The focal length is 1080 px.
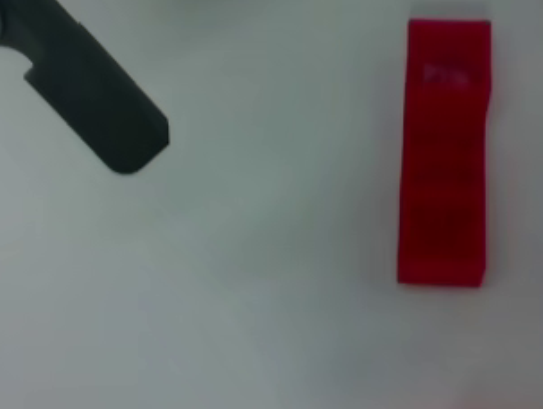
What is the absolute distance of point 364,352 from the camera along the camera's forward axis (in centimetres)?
20.4

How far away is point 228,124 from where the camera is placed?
0.707ft

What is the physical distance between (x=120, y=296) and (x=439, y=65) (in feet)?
0.246

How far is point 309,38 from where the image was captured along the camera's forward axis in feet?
0.713

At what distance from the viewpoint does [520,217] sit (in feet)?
0.679

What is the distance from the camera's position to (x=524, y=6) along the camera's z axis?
0.704ft

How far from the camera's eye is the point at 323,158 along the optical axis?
0.697ft

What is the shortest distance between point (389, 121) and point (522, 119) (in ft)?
0.083

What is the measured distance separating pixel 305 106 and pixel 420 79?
2.5 centimetres

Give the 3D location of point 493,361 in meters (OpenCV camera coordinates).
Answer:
(0.041, 0.029, 0.201)

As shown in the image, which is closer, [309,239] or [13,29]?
[13,29]

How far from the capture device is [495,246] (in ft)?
0.676

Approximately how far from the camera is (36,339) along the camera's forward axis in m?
0.209

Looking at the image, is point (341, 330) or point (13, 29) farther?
point (341, 330)

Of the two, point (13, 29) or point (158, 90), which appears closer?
point (13, 29)

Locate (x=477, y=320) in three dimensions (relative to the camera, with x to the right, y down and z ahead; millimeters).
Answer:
(38, 21, 203)

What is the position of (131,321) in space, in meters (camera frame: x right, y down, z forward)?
(-0.027, 0.022, 0.209)

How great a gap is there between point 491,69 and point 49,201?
9.1 centimetres

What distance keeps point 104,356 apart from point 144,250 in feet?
0.070

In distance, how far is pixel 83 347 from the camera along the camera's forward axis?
0.208 metres

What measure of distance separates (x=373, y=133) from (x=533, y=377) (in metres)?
0.055
